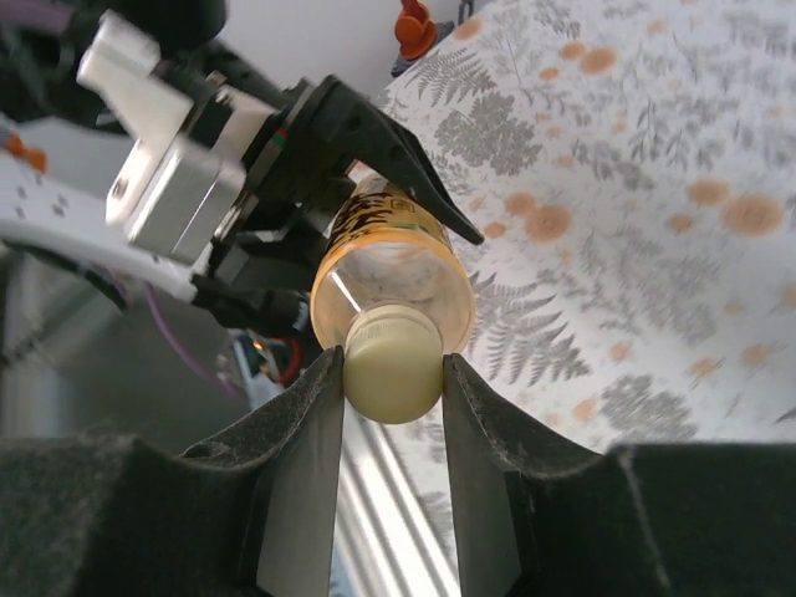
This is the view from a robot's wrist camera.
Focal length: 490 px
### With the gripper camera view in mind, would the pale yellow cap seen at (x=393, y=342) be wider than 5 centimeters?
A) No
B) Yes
A)

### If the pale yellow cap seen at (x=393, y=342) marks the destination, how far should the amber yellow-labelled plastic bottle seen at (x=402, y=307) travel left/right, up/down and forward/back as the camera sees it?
left: 0.2 centimeters, then down: 0.9 centimeters, then back: 1.4 centimeters

